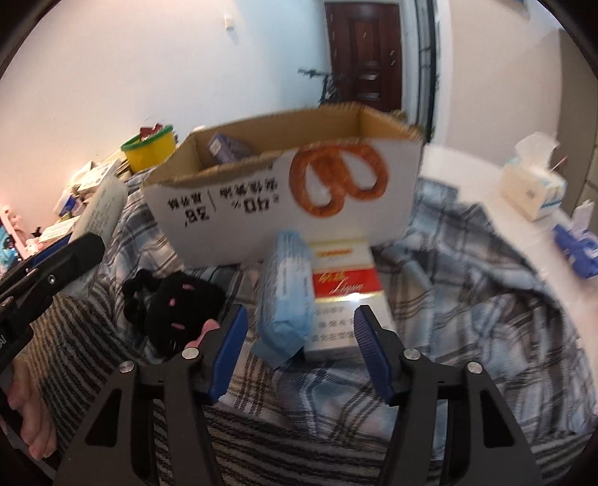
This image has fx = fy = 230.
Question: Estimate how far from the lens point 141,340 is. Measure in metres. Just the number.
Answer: 0.141

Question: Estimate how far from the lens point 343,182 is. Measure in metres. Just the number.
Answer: 0.148

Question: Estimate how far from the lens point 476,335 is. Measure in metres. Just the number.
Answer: 0.110

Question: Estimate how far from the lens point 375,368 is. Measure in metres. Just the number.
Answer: 0.078

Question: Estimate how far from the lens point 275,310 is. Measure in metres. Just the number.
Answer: 0.111

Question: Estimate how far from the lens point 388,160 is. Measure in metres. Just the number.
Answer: 0.135

